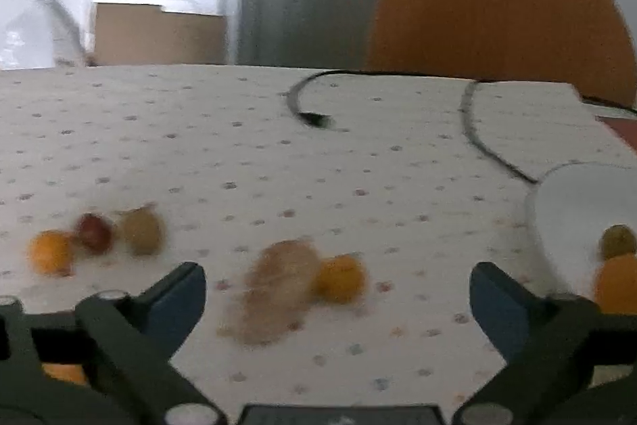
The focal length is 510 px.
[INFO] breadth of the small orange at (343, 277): 2.6 cm.
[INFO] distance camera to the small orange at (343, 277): 26.1 cm.
